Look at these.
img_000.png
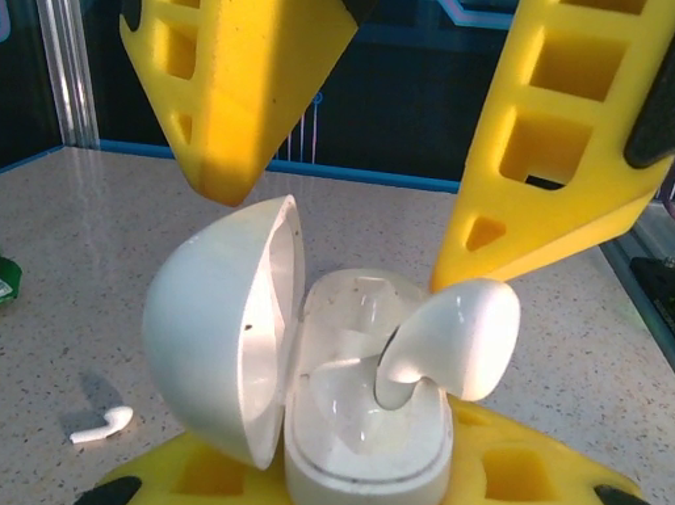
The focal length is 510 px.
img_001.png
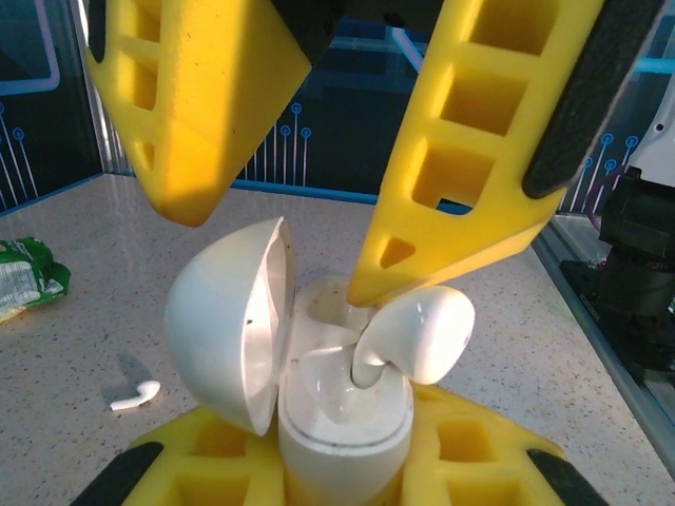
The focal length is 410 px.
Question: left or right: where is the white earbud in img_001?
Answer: left

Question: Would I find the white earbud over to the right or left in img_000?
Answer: right

